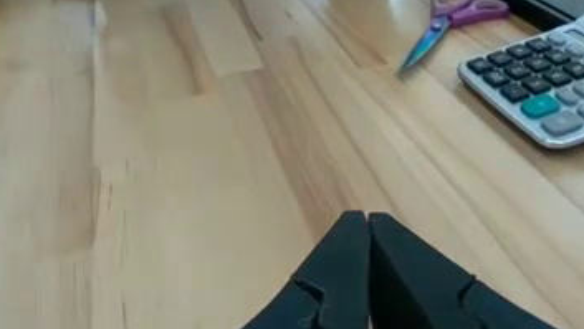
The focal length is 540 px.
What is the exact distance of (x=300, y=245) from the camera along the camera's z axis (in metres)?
0.277

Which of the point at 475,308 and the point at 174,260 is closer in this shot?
the point at 475,308

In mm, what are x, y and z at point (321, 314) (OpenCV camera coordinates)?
(4, 18, 65)

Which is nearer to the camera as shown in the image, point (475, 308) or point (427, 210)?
point (475, 308)

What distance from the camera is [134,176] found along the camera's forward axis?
32.8 cm

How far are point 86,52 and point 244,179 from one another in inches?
9.07

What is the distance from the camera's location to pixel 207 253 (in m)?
0.275

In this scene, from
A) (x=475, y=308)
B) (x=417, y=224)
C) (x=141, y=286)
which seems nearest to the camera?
(x=475, y=308)

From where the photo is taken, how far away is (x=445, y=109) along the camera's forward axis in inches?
14.49

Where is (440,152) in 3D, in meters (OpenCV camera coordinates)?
(0.093, -0.007, 0.330)

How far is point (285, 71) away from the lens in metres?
0.422

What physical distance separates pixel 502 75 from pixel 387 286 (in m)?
0.327

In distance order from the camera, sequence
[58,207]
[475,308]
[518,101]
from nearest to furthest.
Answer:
[475,308] < [58,207] < [518,101]

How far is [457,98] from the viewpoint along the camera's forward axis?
0.379m

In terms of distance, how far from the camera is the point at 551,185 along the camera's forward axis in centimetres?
30.1

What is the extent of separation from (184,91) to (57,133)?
9.2 cm

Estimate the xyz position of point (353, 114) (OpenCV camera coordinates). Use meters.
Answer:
(0.043, -0.035, 0.368)

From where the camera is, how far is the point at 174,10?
53.0 centimetres

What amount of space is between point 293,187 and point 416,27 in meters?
0.240

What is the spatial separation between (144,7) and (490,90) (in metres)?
0.354

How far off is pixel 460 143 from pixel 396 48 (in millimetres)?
137

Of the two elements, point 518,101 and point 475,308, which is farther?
point 518,101

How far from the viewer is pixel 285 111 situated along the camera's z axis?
14.82 inches
